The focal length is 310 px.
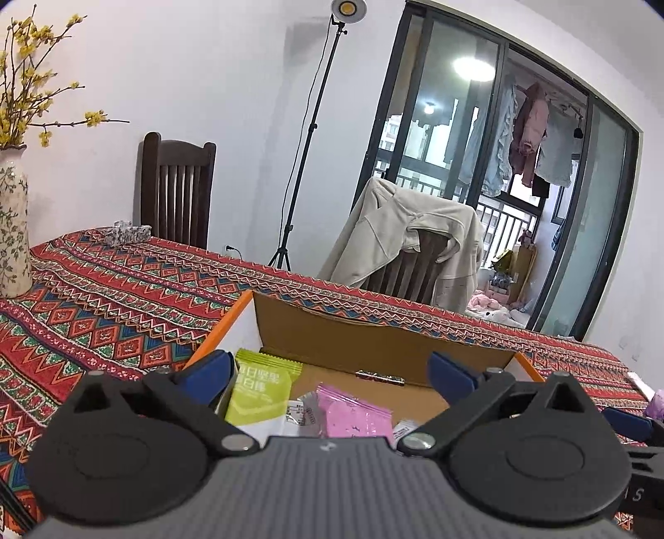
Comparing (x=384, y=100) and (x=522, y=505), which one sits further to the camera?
(x=384, y=100)

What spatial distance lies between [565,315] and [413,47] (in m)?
2.44

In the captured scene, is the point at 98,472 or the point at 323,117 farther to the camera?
the point at 323,117

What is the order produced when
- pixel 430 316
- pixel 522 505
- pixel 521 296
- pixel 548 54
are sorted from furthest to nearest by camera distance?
pixel 521 296 > pixel 548 54 > pixel 430 316 > pixel 522 505

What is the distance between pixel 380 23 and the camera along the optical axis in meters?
1.45

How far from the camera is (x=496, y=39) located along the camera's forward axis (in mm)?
1451

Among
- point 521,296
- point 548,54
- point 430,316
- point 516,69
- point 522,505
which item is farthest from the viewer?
point 521,296

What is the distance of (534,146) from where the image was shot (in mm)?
2072

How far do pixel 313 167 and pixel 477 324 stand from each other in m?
1.35

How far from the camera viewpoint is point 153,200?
685mm

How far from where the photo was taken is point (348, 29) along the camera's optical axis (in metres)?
1.40

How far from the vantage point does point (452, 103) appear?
1725mm

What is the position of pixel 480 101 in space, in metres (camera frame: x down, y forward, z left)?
(-1.201, 1.702, -1.039)

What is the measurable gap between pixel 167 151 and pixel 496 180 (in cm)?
240.2

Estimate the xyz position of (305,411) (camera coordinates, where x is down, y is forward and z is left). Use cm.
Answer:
(10.9, 23.2, 1.9)

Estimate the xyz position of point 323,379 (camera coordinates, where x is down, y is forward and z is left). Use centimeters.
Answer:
(11.0, 31.9, 0.7)

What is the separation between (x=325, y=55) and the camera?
1376 millimetres

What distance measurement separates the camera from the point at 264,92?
134.6 centimetres

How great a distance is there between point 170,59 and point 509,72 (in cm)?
270.4

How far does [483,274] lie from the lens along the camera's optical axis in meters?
3.51

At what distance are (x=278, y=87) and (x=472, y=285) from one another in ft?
4.71

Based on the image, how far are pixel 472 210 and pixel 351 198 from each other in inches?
34.39

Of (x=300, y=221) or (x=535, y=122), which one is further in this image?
(x=535, y=122)
